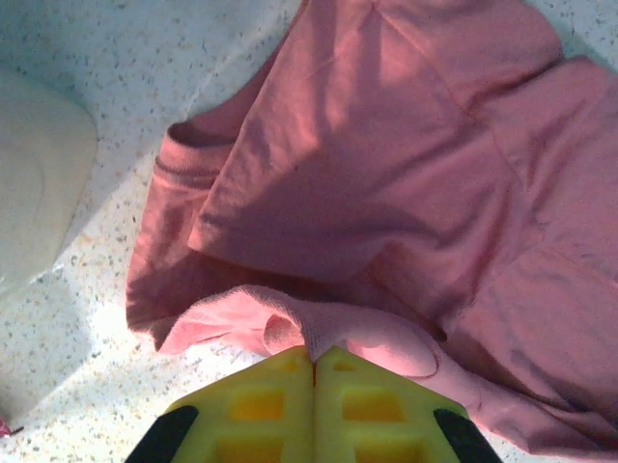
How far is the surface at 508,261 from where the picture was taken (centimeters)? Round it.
26
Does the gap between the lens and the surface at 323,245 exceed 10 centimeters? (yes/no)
Yes
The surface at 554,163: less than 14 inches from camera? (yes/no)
Yes
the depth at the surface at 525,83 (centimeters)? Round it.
23
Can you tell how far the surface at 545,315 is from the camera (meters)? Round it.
0.28
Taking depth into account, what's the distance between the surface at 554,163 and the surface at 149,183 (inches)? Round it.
10
